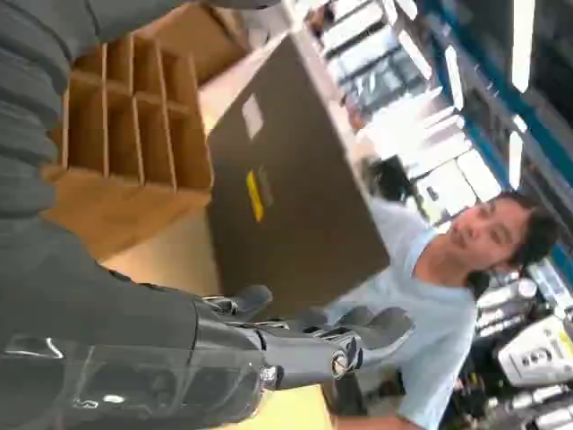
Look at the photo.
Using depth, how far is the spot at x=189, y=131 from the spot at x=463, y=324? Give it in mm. The distance is about 846mm.
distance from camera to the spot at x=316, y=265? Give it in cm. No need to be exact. It's 40cm away.
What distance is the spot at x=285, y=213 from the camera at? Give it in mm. Around 453mm.
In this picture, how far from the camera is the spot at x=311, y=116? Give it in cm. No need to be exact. Estimated at 45cm.
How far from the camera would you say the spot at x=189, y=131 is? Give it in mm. Depth: 359mm.
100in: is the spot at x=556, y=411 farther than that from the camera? no
